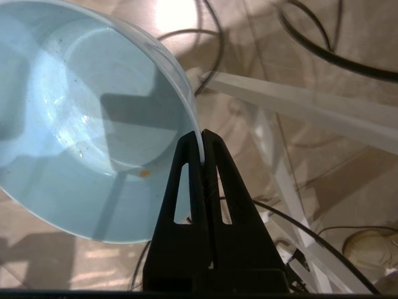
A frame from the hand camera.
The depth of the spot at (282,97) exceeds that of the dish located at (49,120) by 9.0 cm.
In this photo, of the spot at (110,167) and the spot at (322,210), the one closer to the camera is the spot at (110,167).
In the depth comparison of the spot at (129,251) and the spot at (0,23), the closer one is the spot at (0,23).
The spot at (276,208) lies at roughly 62.4 cm from the camera.
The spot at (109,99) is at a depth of 15.2 cm.
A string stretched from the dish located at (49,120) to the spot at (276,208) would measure 56.5 cm.
